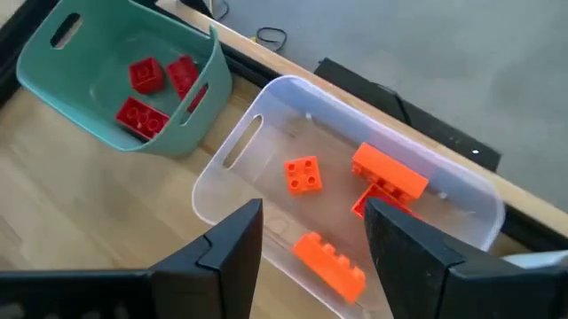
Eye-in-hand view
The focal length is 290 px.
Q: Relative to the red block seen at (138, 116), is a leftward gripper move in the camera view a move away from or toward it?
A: toward
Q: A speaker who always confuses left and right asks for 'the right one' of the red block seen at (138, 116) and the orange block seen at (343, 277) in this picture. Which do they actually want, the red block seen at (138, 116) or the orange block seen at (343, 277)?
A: the red block
